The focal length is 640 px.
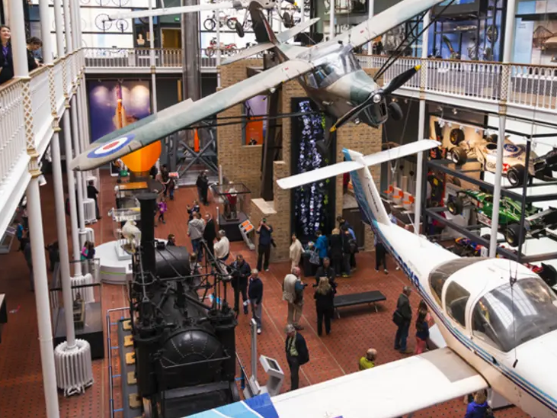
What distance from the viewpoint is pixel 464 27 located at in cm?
2463

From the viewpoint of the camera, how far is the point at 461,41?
25.1 m

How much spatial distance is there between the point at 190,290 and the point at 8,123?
5.57m

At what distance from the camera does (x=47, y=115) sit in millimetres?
10385

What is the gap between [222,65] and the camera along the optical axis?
2198 centimetres

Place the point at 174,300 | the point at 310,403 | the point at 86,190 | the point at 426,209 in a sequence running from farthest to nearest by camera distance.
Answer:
1. the point at 86,190
2. the point at 426,209
3. the point at 174,300
4. the point at 310,403

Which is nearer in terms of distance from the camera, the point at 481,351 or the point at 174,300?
the point at 481,351

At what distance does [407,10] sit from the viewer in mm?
10990

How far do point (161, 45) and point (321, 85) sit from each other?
27.5 meters

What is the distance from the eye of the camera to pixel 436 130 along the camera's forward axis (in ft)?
69.3

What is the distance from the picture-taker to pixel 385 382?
7.98 meters

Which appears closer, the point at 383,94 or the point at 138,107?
the point at 383,94

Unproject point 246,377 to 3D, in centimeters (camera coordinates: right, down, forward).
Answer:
(-61, 326, 1238)

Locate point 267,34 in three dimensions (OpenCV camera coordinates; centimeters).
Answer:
(-22, -344, 1262)

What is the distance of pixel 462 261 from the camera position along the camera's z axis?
9261 millimetres

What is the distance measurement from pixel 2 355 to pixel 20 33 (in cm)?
806

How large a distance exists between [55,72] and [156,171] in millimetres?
14671

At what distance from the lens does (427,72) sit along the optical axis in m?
18.6

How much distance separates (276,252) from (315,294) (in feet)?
18.5

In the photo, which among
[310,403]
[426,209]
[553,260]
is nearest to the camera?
[310,403]

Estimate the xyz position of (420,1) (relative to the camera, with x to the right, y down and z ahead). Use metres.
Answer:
(2.48, -3.61, 10.95)

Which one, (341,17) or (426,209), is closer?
(426,209)

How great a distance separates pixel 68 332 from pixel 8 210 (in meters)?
6.28
